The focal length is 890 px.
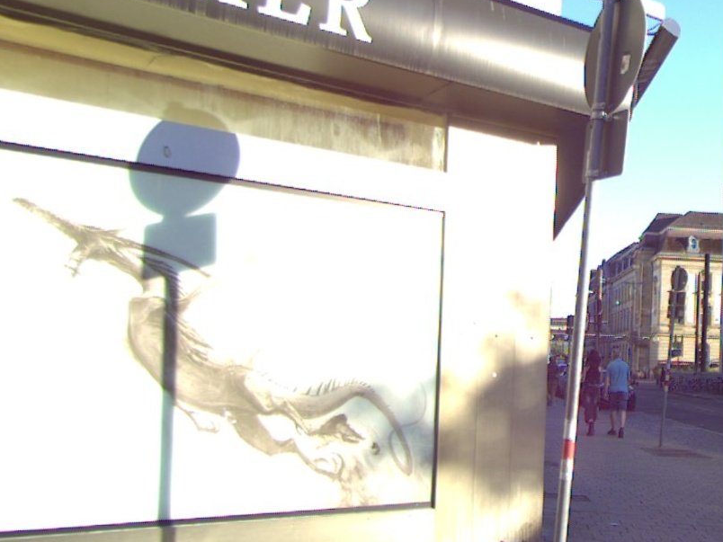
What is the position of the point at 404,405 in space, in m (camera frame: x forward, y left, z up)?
(6.02, -0.29, -0.87)

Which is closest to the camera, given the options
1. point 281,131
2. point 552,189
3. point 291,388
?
point 291,388

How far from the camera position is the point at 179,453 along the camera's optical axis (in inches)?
212

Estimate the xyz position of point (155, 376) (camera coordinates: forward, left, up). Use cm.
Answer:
(533, 112, -58)

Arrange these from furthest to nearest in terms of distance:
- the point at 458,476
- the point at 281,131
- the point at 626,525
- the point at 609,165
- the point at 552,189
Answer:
the point at 552,189
the point at 626,525
the point at 281,131
the point at 458,476
the point at 609,165

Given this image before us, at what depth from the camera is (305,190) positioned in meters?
5.71

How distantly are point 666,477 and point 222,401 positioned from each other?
6.75m

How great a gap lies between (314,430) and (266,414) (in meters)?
0.33

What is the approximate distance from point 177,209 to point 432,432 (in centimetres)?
209

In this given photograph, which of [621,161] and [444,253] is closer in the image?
[621,161]

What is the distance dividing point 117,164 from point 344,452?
208 cm

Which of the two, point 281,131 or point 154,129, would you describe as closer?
point 154,129

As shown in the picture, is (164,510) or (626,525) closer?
(164,510)

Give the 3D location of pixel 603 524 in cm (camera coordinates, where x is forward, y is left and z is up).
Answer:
(722, -204, -207)

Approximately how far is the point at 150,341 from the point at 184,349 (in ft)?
0.61

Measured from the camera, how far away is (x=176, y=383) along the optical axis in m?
5.37

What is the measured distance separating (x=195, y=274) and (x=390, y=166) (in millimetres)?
1406

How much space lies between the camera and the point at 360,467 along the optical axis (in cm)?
584

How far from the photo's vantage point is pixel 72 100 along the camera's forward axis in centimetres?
602

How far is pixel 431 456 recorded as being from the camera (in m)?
6.04

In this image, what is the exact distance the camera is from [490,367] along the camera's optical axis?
627 cm

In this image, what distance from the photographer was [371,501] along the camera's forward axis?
5.84 meters

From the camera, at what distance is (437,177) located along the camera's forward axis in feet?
19.8
